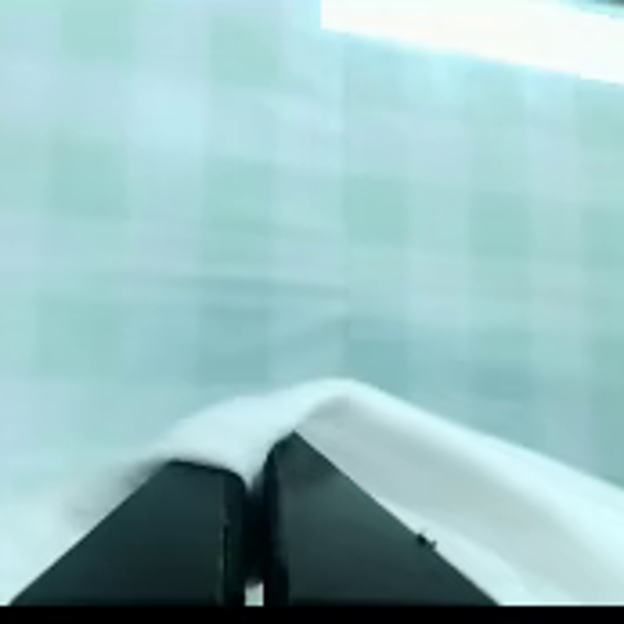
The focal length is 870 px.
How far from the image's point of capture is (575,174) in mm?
520

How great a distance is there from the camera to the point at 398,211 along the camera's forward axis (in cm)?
47.1

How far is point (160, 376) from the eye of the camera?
405 mm

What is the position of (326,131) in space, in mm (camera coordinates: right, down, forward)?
(8, -96, 463)

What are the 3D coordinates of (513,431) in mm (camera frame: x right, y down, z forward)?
(109, 64, 473)

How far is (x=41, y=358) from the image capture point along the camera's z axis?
1.261 ft

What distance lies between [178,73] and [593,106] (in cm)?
25.7

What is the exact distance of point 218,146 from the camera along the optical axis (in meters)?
0.438

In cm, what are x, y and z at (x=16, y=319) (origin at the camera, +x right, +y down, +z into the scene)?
(-13.3, 0.3, 38.4)

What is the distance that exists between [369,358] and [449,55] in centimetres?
18.6

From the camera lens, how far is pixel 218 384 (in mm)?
415

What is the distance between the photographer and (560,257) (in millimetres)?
505

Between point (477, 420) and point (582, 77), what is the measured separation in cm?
22.6

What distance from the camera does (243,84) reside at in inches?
17.71

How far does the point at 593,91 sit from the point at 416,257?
0.169 metres

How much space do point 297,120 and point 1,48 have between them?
151 mm

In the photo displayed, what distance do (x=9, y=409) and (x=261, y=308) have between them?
0.427ft

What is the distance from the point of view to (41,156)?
0.402m
